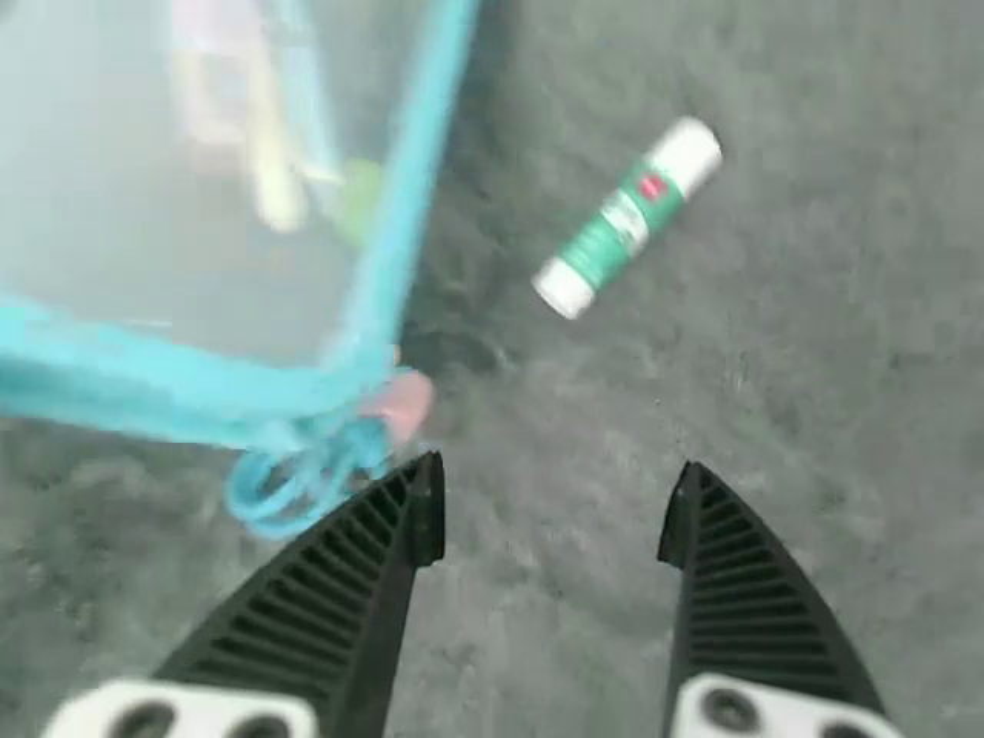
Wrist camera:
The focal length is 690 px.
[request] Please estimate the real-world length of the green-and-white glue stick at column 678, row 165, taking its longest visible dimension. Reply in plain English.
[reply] I'd say 96 millimetres.
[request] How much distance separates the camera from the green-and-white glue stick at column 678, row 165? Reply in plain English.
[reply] 273 millimetres from the camera.
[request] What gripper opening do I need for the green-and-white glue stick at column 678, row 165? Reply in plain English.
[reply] It's about 21 millimetres across.
